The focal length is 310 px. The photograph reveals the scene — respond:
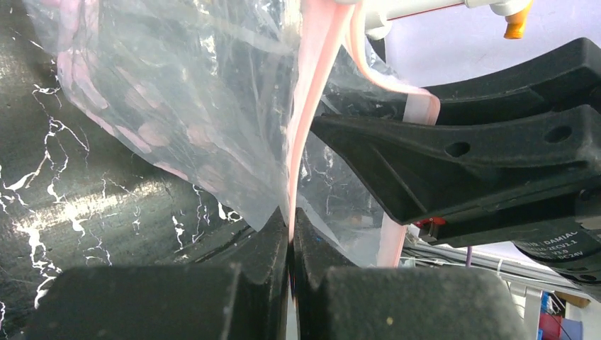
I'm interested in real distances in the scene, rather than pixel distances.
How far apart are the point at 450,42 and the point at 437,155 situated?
68.9 cm

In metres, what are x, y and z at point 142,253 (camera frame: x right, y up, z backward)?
(-0.173, -0.092, -0.347)

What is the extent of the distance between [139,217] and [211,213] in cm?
9.4

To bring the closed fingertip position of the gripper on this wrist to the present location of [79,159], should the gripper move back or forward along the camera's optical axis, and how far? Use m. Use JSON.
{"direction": "forward", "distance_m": 0.145}

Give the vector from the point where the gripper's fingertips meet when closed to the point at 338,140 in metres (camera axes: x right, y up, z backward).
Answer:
(0.026, 0.035, -0.019)

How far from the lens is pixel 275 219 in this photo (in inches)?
4.59

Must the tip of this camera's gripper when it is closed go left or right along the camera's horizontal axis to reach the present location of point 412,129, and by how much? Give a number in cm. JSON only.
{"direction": "right", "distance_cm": 5.7}

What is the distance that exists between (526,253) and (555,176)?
7.2 centimetres

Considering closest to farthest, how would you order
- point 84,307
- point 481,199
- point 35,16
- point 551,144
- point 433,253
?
point 84,307 → point 551,144 → point 481,199 → point 35,16 → point 433,253

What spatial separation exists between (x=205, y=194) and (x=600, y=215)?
36.9 centimetres

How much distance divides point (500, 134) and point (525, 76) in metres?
0.04

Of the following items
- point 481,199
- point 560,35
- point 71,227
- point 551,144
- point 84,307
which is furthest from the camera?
point 560,35

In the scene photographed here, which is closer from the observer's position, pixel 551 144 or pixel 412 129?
pixel 551 144

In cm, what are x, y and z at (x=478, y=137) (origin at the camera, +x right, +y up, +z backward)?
(7.5, 1.5, -12.4)

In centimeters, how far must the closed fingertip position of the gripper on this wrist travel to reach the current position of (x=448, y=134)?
7.9

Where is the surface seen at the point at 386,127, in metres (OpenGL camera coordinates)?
(0.044, 0.022, -0.149)

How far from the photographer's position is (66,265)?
0.960ft

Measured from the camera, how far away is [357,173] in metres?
0.17

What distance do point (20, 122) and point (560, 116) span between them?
364 mm

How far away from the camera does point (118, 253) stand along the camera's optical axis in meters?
0.33

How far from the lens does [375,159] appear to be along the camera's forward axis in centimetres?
16.4

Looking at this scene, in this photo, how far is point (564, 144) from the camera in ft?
0.33

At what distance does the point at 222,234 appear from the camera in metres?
0.43

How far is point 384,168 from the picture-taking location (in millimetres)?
165

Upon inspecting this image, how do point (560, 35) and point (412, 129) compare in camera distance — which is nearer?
point (412, 129)

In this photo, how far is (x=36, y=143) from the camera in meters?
0.27

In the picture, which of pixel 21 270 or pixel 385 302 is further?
pixel 21 270
